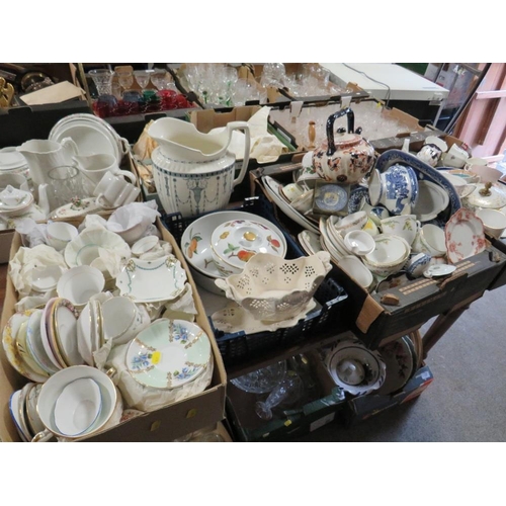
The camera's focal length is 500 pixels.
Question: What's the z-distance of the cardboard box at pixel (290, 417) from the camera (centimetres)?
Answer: 149.0 cm

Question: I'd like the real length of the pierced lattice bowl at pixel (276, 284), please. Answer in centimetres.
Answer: 24.5 cm

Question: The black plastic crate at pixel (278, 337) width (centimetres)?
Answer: 31.4 cm

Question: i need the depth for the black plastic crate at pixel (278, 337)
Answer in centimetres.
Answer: 116.3 cm

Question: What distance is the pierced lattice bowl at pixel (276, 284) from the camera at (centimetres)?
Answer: 117.9 cm

